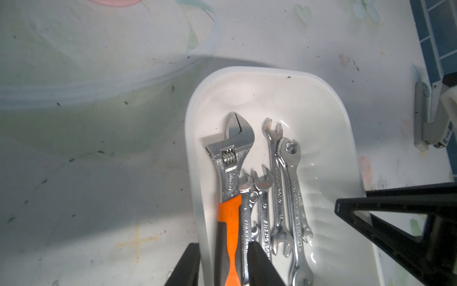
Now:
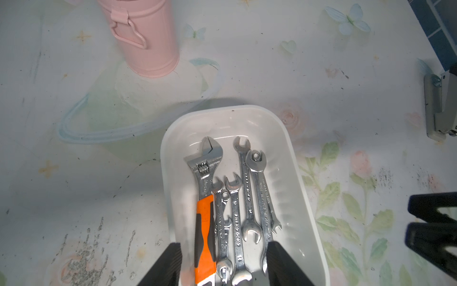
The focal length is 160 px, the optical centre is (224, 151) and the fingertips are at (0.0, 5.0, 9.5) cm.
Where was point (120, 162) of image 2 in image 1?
[27, 153]
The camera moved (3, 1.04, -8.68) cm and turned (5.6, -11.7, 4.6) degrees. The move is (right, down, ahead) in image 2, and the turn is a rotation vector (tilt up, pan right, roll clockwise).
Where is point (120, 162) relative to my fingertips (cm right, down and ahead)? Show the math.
In image 1: (27, 153)
Lens distortion: small
With the camera's turn undone = (27, 153) rotated by (-5.6, 11.7, -4.6) degrees = (93, 179)
Shift in x = 93 - 120 = -27 px
Pixels from centre = 93 - 224 = -131 px
Depth = (focal length · move right - pixels from centre · move ahead) / shift = (160 · 3 - (-131) · (-8.68)) / (-27) = (480 - 1137.08) / (-27) = -657.08 / (-27) = 24.3 cm
Right of the camera ≈ -15.7 cm
Down from the camera ≈ 1.5 cm
From the fingertips = (right, down, depth) - fingertips = (-15.7, 1.5, 24.3) - (0.0, 5.0, 9.5) = (-15.7, -3.5, 14.8) cm
Is that point where the fingertips would close? no
